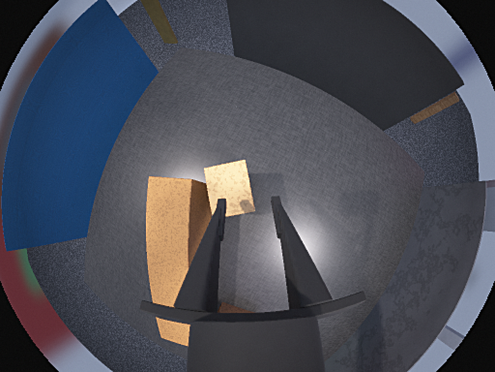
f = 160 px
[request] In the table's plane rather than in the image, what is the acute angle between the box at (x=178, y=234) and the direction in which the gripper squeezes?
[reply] 83°
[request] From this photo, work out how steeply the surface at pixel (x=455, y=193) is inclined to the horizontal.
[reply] 90°
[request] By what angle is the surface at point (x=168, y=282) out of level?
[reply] 0°
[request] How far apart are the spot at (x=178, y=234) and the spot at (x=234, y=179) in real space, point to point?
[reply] 3.3 inches
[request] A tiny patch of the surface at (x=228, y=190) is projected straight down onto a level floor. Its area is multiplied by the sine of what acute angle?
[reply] 90°
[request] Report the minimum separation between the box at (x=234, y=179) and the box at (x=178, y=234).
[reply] 0.6 inches
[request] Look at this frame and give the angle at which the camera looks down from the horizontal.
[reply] 86°
